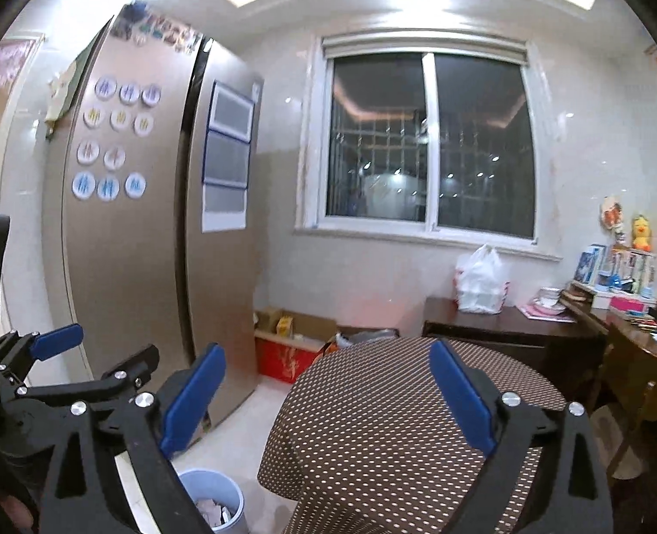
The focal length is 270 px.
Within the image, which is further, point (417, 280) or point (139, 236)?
point (417, 280)

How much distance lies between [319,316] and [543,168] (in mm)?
1640

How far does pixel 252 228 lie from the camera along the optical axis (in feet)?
4.12

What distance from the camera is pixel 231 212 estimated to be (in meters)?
1.09

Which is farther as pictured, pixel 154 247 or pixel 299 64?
pixel 299 64

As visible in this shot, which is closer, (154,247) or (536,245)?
(154,247)

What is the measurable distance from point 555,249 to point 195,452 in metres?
2.05

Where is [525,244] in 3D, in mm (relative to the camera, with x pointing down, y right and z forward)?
(-127, 1099, 1185)

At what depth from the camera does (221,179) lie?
98.9 centimetres

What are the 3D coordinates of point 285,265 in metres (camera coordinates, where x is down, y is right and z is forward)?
(-0.008, -0.267, 1.664)

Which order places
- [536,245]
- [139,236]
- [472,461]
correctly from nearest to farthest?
[472,461]
[139,236]
[536,245]

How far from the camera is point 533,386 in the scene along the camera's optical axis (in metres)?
0.41

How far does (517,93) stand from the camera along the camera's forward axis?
3.469 ft

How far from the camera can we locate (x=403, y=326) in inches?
56.44

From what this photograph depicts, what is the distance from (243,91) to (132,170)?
0.68m

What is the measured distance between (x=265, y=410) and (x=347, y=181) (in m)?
1.42

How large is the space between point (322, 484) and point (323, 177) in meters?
1.60

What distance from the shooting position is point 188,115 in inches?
30.11

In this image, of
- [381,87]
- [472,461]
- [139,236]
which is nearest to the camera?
[472,461]

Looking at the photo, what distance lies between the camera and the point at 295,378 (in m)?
1.50

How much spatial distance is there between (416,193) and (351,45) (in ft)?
3.79

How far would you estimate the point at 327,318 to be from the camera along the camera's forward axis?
1597 mm

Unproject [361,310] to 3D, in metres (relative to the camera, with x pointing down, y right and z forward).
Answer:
(0.251, 0.193, 1.515)
